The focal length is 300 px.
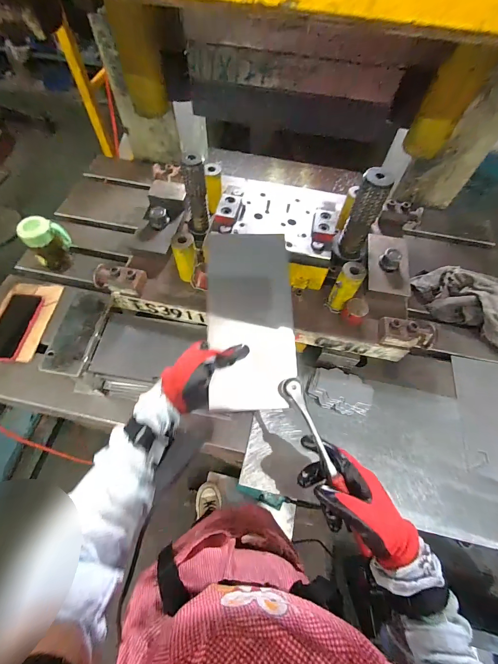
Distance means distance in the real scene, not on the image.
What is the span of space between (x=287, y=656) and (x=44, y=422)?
1616 millimetres

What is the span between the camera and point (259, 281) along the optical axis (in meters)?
0.428

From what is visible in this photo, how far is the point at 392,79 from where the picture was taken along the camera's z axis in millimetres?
290

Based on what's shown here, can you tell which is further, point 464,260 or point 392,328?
point 464,260

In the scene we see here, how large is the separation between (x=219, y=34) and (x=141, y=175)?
0.770 meters

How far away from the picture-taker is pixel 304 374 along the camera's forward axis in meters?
0.656

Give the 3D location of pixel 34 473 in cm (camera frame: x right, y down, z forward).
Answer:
(-97.0, 64.0, 134.0)

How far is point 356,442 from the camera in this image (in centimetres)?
59.2

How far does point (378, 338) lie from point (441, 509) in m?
0.331

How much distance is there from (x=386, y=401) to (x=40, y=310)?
80.3 centimetres

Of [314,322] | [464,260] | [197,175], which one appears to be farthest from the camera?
[464,260]

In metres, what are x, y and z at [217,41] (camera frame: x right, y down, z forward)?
(-0.032, -0.290, 0.297)

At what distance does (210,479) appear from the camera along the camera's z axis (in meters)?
1.272

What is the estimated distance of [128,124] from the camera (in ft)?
2.919

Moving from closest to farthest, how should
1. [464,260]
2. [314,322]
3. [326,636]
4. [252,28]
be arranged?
[326,636]
[252,28]
[314,322]
[464,260]

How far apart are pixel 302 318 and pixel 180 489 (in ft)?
3.320

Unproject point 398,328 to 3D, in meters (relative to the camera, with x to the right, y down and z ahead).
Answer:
(0.259, -0.007, 0.513)

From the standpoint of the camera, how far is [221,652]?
20.9 cm

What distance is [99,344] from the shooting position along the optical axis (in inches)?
21.56

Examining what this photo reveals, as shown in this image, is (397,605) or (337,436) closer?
(397,605)

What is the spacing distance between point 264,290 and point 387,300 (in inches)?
11.26

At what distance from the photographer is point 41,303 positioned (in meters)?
0.703
